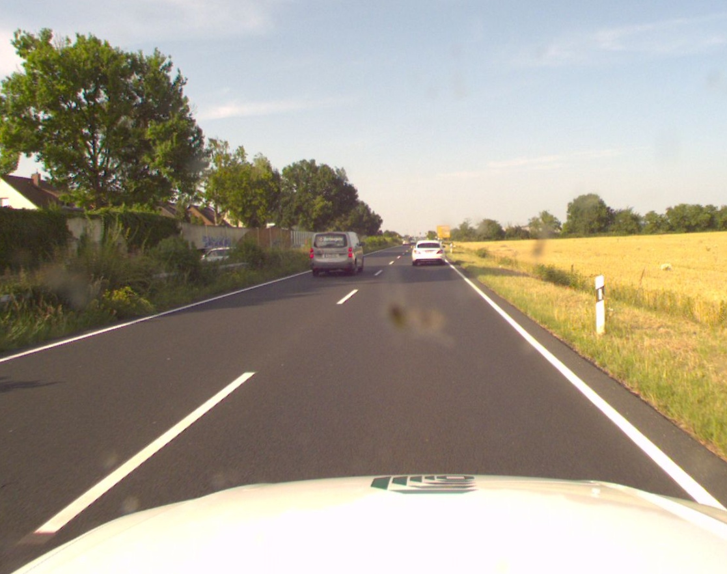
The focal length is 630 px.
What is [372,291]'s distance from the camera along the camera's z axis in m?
18.5

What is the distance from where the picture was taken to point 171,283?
703 inches

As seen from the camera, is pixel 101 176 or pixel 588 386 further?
pixel 101 176

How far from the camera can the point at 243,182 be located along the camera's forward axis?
75.8 m

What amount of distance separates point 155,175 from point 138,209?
8.57 metres

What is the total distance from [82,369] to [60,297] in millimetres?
5492

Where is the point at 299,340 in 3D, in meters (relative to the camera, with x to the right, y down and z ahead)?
(-0.94, 0.78, 9.78)

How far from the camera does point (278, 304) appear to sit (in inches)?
611

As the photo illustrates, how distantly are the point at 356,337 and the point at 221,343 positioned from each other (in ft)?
6.67

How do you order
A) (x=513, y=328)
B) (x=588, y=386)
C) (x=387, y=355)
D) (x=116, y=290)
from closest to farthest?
(x=588, y=386)
(x=387, y=355)
(x=513, y=328)
(x=116, y=290)

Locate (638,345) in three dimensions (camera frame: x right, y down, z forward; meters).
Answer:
(3.89, 0.81, 8.69)

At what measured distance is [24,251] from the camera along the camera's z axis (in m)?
32.1

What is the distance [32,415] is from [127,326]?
20.6ft

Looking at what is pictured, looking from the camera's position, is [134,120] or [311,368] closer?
[311,368]

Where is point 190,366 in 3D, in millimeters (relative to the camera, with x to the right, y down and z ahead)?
(-2101, 943, 8105)

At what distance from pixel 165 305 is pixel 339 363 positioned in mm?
8846

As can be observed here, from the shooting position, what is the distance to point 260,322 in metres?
12.0

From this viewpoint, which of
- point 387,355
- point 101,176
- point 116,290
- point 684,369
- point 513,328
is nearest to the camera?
point 684,369

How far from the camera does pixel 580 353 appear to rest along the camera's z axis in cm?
805

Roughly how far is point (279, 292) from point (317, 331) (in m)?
8.31

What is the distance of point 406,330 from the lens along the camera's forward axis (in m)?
10.4

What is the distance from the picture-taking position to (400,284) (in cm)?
2101

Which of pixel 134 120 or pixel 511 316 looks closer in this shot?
pixel 511 316
